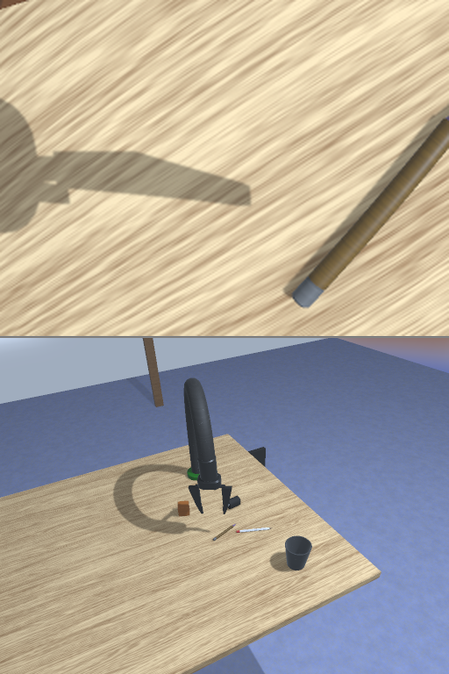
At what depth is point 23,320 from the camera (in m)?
0.223

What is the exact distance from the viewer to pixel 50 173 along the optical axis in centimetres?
20.7

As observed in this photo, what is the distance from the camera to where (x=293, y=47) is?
7.46 inches

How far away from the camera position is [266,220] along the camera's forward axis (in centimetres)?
20.4

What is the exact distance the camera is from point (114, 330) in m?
0.219

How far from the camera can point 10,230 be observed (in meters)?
0.214

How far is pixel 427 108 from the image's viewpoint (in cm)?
19.0

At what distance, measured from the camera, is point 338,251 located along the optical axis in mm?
196

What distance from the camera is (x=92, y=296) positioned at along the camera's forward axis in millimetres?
217
